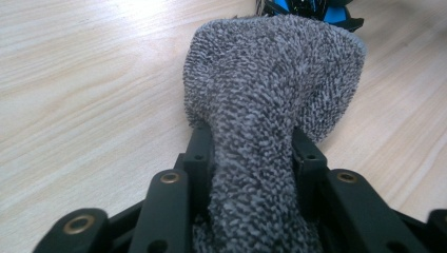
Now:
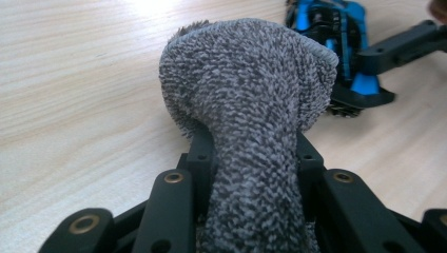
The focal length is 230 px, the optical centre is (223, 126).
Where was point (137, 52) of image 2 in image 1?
[118, 16]
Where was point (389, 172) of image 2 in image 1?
[369, 102]
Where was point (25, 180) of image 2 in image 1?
[20, 125]
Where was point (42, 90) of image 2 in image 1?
[30, 52]
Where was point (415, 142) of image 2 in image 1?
[394, 76]
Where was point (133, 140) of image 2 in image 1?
[118, 88]
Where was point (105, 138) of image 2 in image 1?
[92, 88]
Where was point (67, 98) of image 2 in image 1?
[55, 57]
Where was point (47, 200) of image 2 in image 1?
[42, 140]
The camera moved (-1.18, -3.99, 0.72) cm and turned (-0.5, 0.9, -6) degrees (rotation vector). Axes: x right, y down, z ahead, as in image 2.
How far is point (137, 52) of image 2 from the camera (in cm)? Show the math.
Same point in image 1: (118, 16)
Lens distortion: small
Without the rotation = (118, 16) rotated by (0.5, -0.9, 6) degrees = (125, 2)
Shift in y = 2 - 52 = -50 px
Pixels from centre = 2 - 126 = -124 px
Depth = (focal length * move down - pixels from centre * move ahead) / shift = (230 * (-3.99) - (-124) * 0.72) / (-50) = (-917.7 - (-89.28)) / (-50) = -828.42 / (-50) = 16.6 cm
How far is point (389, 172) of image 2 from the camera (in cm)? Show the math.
Same point in image 1: (369, 102)
Lens distortion: small
Without the rotation = (369, 102) rotated by (0.5, -0.9, 6) degrees = (366, 115)
Shift in y = 115 - 172 = -57 px
Pixels from centre = 115 - 126 = -11 px
Depth = (focal length * move down - pixels from centre * move ahead) / shift = (230 * (-3.99) - (-11) * 0.72) / (-57) = (-917.7 - (-7.92)) / (-57) = -909.78 / (-57) = 16.0 cm
